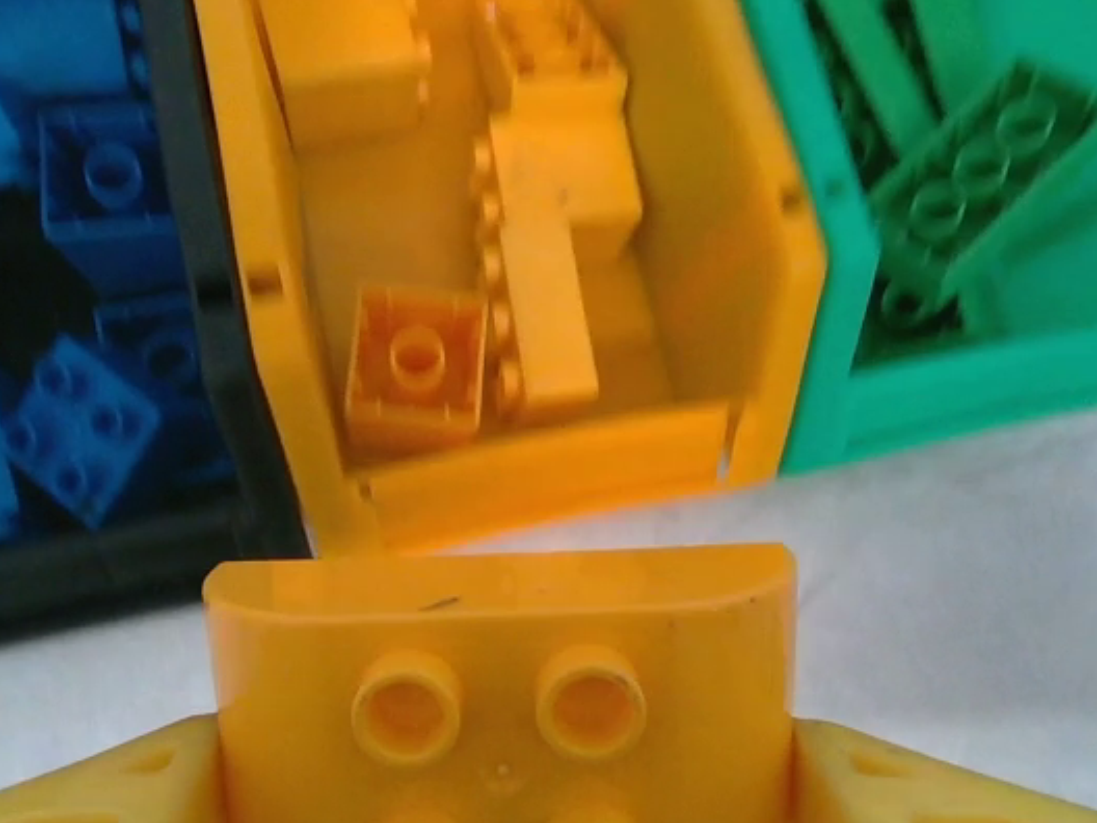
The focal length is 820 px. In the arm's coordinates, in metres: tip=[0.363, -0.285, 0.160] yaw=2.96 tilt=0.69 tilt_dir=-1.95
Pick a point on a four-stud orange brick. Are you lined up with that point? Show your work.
Four-stud orange brick: at (503, 763)
Going straight down, the gripper lands at: (512, 772)
Offset right in the picture ≈ -0.004 m
Offset up in the picture ≈ 0.003 m
Picture right, in the arm's axes = (cos(yaw), sin(yaw)) = (cos(2.96), sin(2.96)) = (-0.984, 0.181)
Picture up, in the arm's axes = (-sin(yaw), cos(yaw)) = (-0.181, -0.984)
Move = offset right * picture right + offset up * picture up = -0.004 * (-0.984, 0.181) + 0.003 * (-0.181, -0.984) = (0.003, -0.004) m
Goal = tip + move = (0.363, -0.285) + (0.003, -0.004) = (0.366, -0.289) m
Distance to move = sqrt(0.003^2 + (-0.004)^2) = 0.005 m
Lined up (within 0.02 m)? 0.005 < 0.02, so yes
